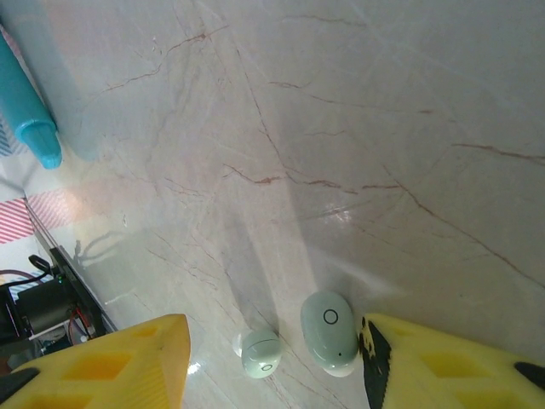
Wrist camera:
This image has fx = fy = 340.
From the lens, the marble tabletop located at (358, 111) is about 8.0 centimeters away.
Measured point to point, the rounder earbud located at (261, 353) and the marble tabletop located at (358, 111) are 9.6 centimeters apart.
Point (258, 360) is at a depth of 12.8 centimeters.
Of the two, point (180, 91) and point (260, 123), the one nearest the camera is point (260, 123).
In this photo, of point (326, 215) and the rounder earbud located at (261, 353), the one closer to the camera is point (326, 215).
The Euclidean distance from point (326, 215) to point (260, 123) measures 3.6 centimeters.
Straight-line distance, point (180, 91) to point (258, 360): 11.0 centimeters.
